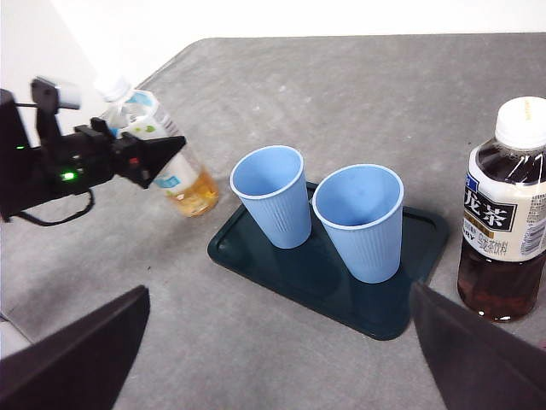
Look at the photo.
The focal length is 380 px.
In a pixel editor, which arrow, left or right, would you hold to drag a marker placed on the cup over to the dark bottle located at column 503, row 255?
right
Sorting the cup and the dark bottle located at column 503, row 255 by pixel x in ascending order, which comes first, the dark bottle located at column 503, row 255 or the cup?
the cup
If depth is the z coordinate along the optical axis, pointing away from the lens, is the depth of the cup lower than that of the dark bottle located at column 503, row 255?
no
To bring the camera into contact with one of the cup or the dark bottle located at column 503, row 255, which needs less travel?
the dark bottle
